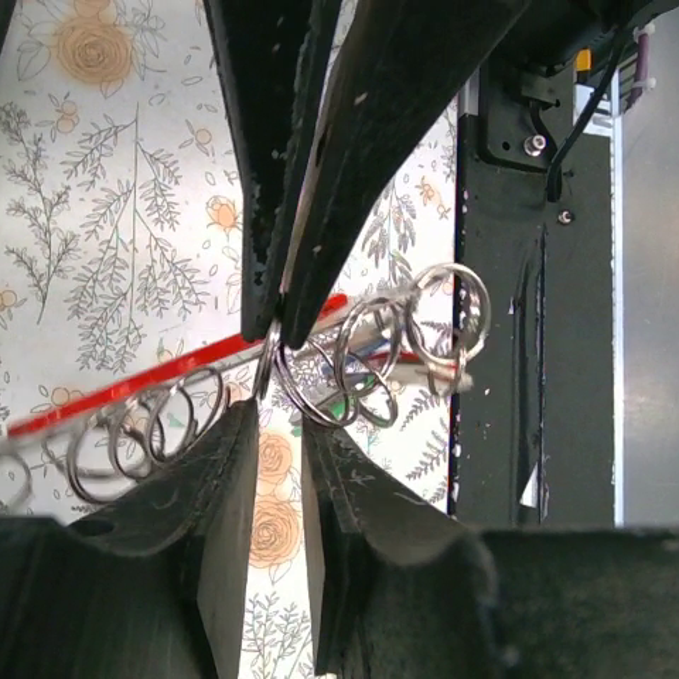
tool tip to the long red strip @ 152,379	0.195 meters
